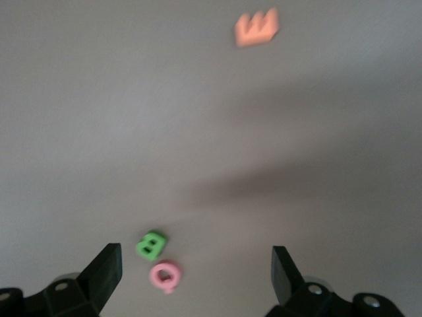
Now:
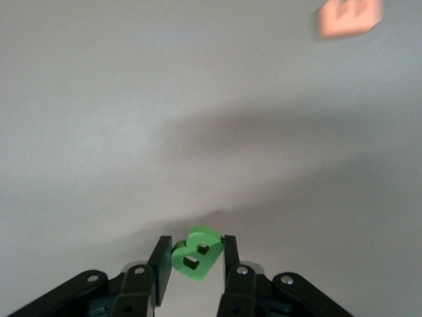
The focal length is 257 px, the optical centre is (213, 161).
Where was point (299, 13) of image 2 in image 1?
[220, 30]
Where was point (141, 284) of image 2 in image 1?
on the gripper
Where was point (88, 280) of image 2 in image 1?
on the gripper
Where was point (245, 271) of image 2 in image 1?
on the gripper
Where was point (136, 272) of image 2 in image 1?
on the gripper
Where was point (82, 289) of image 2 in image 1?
on the gripper
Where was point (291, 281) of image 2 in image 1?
on the gripper
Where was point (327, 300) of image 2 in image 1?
on the gripper
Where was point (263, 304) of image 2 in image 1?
on the gripper
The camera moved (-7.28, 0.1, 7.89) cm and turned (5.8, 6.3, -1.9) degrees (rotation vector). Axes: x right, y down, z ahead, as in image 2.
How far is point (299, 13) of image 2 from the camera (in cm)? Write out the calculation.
In image 1: (220, 30)
Lens distortion: small
With the camera's turn undone = (220, 30) rotated by (-5.8, -6.3, 1.9) degrees = (196, 61)
Disparity in x = 196 - 299 = -103 px
Pixels from centre = 196 - 213 = -17 px
Depth = (focal length * move right - pixels from centre * move ahead) / disparity = (257 * (-7.28) - (-17) * 7.89) / (-103) = (-1870.96 - (-134.13)) / (-103) = -1736.83 / (-103) = 16.9 cm
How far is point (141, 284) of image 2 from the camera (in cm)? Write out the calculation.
In image 1: it moves with the camera, so can't triangulate
Depth: about 10.4 cm
